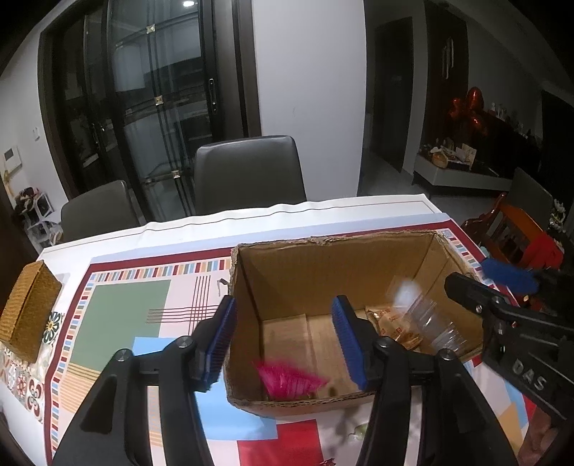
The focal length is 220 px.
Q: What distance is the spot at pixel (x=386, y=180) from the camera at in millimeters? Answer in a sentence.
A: I'd say 2297 mm.
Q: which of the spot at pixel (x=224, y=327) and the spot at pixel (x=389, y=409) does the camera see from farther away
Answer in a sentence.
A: My answer is the spot at pixel (x=224, y=327).
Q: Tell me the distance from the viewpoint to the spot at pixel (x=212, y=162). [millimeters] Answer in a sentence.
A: It's about 718 mm away.
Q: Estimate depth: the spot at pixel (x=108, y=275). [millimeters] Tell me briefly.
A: Looks like 394 mm.
